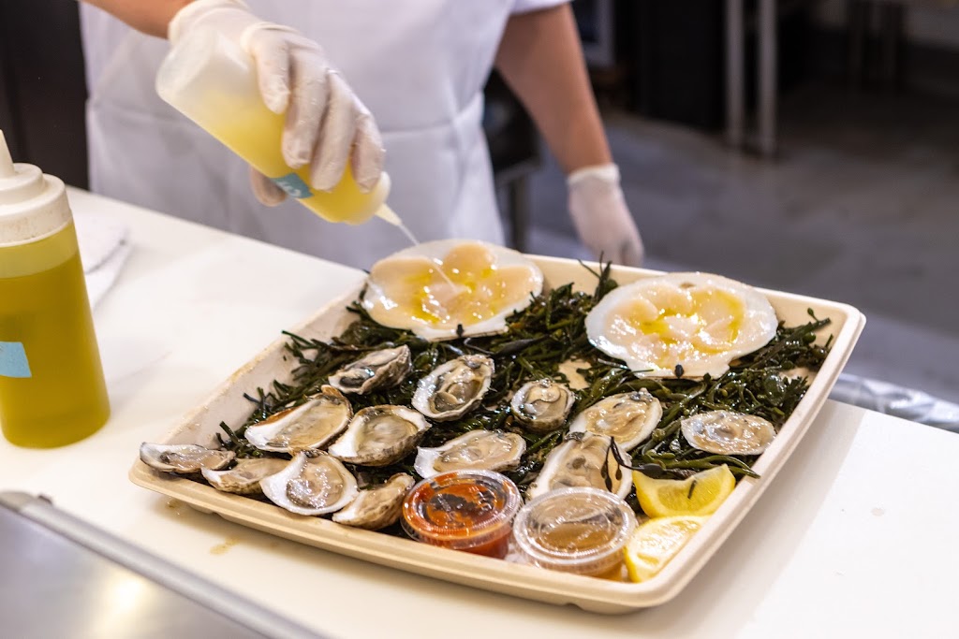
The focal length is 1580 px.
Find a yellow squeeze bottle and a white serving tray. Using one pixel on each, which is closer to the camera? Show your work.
Yellow squeeze bottle: at (254, 126), depth ≈ 101.8 cm
White serving tray: at (486, 566), depth ≈ 83.1 cm
Depths: 83.1 < 101.8
Closer: white serving tray
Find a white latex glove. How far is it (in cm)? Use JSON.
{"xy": [604, 214], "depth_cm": 154.5}
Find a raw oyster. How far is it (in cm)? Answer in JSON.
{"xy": [472, 453], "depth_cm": 92.2}
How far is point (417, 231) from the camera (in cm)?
146.0
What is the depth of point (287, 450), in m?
0.927
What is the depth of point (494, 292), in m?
1.104
